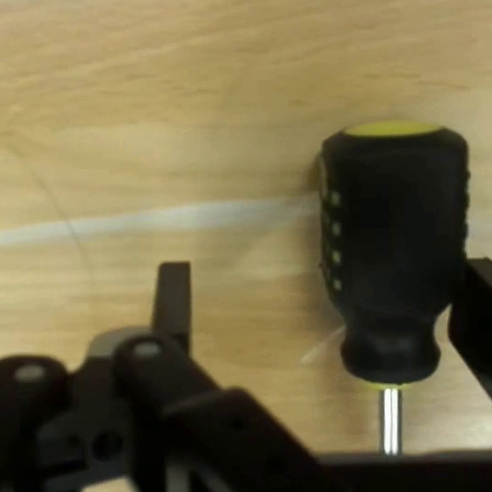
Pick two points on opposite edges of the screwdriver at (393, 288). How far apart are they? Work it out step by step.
Physical size ≈ 3.1 cm
Endpoints: (327, 288), (455, 288)
Apparent size = 455 - 327 = 128 px
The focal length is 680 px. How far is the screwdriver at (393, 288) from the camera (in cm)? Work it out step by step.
Distance = focal length × physical size / apparent size = 680 × 3.1 / 128 = 16.5 cm
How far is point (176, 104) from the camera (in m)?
0.185
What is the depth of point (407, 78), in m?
0.181
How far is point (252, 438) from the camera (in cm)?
8.9
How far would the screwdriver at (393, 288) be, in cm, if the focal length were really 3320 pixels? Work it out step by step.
Distance = focal length × physical size / apparent size = 3320 × 3.1 / 128 = 80.4 cm
